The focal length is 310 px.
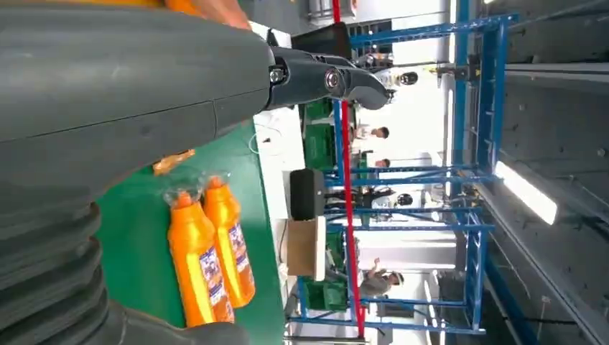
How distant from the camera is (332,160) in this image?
8.497 feet

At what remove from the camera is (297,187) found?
1214 mm
